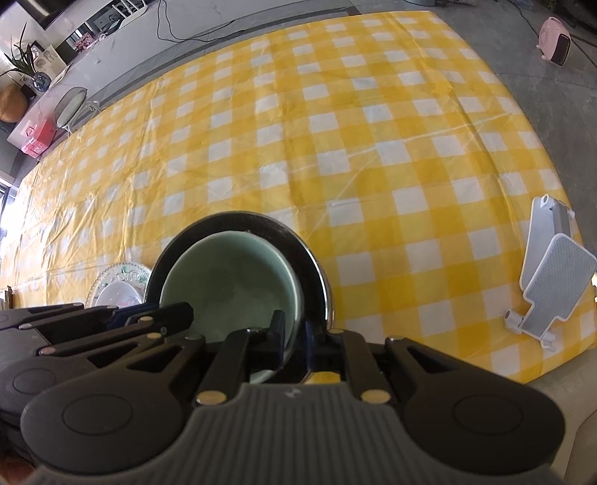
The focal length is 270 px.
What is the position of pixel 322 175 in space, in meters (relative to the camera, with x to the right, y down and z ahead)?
(0.029, -0.076, 0.273)

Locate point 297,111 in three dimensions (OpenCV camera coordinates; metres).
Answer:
(0.004, -0.166, 0.305)

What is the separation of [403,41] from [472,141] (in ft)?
0.68

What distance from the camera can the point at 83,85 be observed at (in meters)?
1.22

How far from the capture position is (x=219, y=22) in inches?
44.39

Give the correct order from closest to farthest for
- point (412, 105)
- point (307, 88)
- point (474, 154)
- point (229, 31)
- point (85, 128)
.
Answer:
point (474, 154), point (412, 105), point (307, 88), point (85, 128), point (229, 31)

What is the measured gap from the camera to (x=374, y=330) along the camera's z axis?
0.22 meters

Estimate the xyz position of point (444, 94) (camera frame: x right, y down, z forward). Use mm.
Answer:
(184, -192, 267)

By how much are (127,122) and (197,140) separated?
0.20 meters

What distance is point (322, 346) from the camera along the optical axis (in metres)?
0.10

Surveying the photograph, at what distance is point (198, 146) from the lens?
1.075 ft

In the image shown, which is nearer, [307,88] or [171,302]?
[171,302]

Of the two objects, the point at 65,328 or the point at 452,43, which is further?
the point at 452,43

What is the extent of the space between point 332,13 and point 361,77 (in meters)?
1.15

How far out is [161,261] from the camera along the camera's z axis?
163 mm

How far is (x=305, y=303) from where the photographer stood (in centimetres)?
13.7

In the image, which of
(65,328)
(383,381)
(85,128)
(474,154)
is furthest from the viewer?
(85,128)

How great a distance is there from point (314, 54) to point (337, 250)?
0.984ft

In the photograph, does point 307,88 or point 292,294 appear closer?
point 292,294

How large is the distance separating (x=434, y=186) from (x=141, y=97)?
0.51 meters

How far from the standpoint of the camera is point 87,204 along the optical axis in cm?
36.4

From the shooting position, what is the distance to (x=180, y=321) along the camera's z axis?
15.0cm

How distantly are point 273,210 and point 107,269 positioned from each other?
217mm
